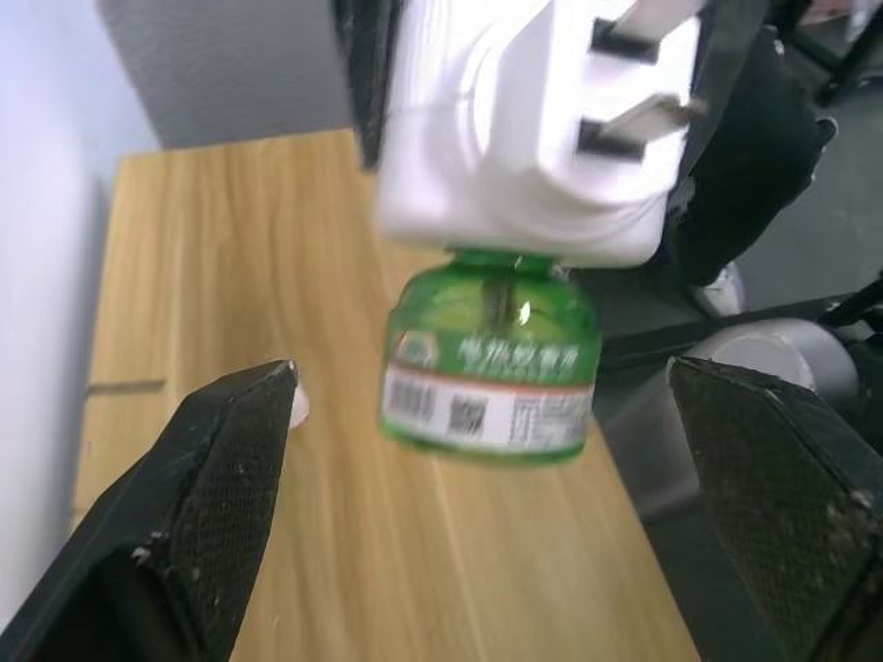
Operator: If this image were projected onto a thin screen and watched from behind the screen, would the prongs appear to the right or left of the bottle at [494, 362]?
Robot: left
Operator: A vertical line starts at the photo's centre and slides sideways. To reach a side edge without ever crossing the prongs, which way should it slide, right or left?
Robot: left
Operator: If the items were listed from top to bottom as they appear in the image, would the prongs come after the bottle at [494, 362]?
Robot: no
